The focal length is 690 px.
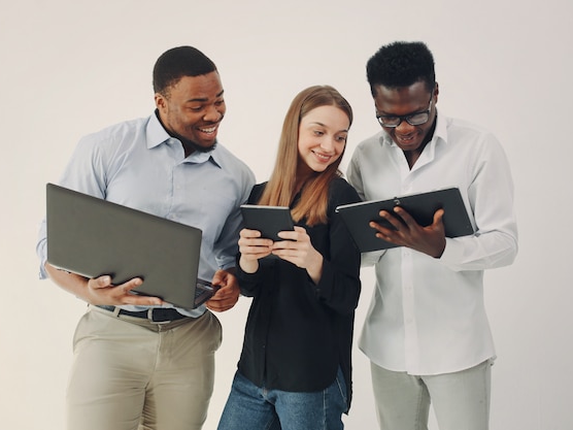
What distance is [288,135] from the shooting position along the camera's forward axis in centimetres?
217

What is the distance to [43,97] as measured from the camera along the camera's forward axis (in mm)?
4310

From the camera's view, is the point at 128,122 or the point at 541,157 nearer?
the point at 128,122

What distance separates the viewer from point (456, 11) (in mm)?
3821

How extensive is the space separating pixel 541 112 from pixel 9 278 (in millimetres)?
3330

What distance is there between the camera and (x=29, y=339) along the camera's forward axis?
4.38 meters

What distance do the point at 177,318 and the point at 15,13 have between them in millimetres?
2821

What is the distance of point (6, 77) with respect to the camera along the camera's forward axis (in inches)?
170

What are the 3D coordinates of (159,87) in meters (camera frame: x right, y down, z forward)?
(-0.42, -0.42, 2.29)

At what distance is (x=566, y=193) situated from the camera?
3.76 m

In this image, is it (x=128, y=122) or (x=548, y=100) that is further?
(x=548, y=100)

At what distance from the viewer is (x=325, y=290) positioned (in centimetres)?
196

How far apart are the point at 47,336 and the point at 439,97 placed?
9.14 ft

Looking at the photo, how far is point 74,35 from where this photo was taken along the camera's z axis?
424cm

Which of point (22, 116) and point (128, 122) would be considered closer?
point (128, 122)

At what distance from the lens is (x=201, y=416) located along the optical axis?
94.6 inches

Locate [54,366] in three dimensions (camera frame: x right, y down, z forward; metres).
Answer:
(-1.45, 0.95, 4.35)

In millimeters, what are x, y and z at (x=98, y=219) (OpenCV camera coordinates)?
(-541, 12, 1999)

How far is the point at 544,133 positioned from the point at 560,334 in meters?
1.11

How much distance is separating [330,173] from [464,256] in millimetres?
473

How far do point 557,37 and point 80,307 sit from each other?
3.18 m
